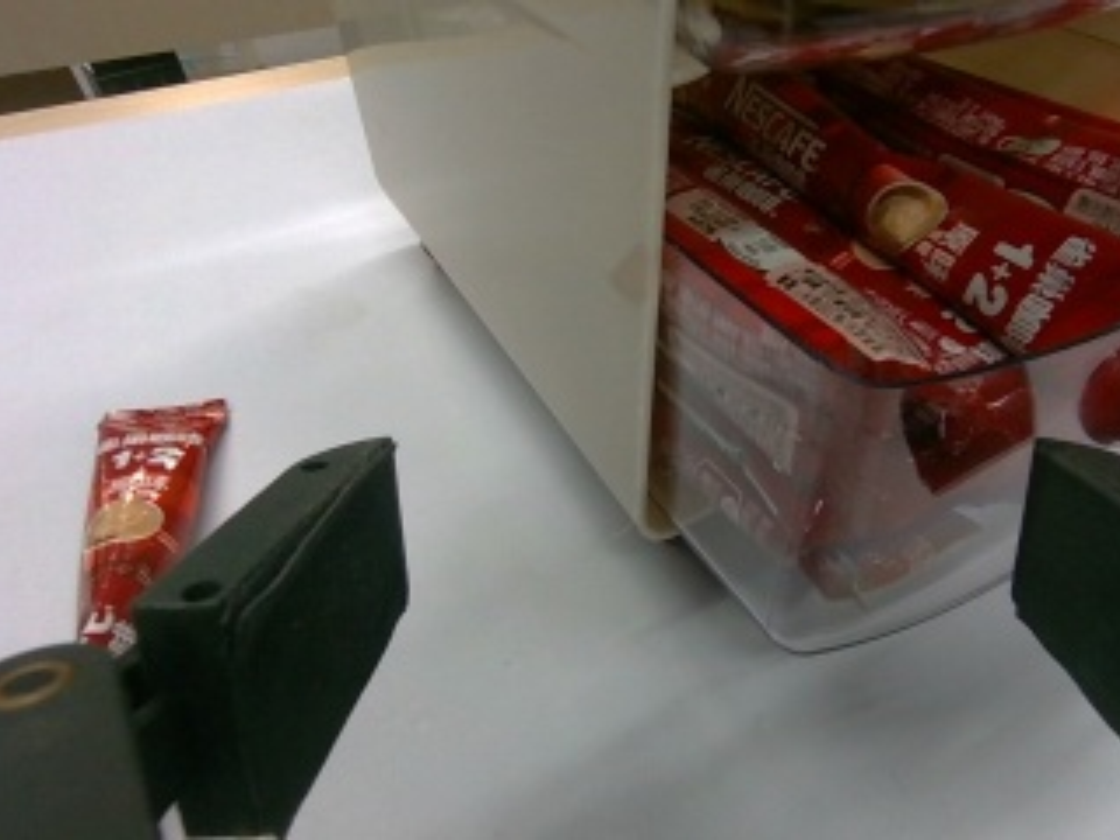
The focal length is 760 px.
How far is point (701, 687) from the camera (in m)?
0.14
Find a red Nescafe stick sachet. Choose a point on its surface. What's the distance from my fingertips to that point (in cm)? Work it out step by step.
Where the fingertips would meet: at (712, 470), depth ≈ 11.4 cm
Red Nescafe stick sachet: at (155, 442), depth ≈ 16.9 cm
Ahead = object depth − fingertip depth = 16.9 − 11.4 = 5.5 cm
Right of the fingertips ≈ -12.0 cm
Down from the fingertips ≈ -0.3 cm
Distance = √(ahead² + right² + down²) = √(5.5² + (-12.0)² + (-0.3)²) = 13.2 cm
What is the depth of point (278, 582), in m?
0.07
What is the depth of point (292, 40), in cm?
181.3
